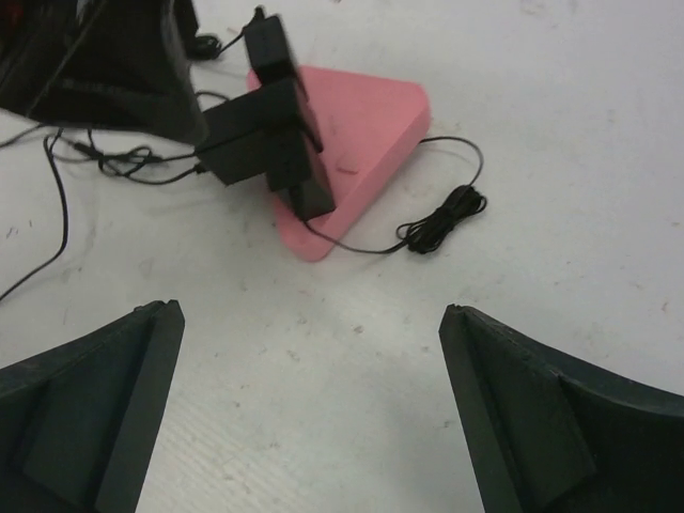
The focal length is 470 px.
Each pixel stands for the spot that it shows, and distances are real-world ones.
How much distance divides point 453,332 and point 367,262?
172 mm

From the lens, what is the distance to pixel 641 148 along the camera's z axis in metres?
0.335

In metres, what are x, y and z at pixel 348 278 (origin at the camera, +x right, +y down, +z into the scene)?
(0.004, 0.015, 0.311)

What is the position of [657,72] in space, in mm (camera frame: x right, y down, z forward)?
(237, -138, 356)

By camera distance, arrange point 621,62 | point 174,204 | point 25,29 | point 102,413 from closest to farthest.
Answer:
point 102,413
point 25,29
point 174,204
point 621,62

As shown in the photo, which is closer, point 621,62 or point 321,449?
point 321,449

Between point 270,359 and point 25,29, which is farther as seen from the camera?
point 270,359

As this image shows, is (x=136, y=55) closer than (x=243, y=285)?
Yes

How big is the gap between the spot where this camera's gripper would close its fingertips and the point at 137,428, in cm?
6.0

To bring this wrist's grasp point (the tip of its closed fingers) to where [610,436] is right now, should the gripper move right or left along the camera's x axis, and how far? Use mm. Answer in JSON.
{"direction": "right", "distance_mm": 49}

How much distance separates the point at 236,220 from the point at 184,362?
103mm

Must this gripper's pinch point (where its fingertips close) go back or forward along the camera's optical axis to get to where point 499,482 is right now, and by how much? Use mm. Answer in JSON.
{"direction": "back", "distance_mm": 41}

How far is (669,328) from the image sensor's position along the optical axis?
29.3 centimetres

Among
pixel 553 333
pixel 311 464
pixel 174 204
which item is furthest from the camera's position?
pixel 174 204

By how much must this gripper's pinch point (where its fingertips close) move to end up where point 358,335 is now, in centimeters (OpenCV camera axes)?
(2.1, 3.2, 14.9)

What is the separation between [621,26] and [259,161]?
1.013ft

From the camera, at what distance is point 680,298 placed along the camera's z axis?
0.299m

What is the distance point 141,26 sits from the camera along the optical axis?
0.503ft

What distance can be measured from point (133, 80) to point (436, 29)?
0.284 m

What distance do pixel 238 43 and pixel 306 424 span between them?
30.6 cm

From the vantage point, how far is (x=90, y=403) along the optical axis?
0.092 m

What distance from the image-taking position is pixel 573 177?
32.9 cm

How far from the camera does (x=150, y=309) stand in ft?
0.427

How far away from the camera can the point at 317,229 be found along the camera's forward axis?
0.931 ft

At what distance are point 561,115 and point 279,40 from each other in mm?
213

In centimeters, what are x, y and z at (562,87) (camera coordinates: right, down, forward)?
(16.6, -12.8, 35.5)

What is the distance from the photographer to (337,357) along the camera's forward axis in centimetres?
29.4
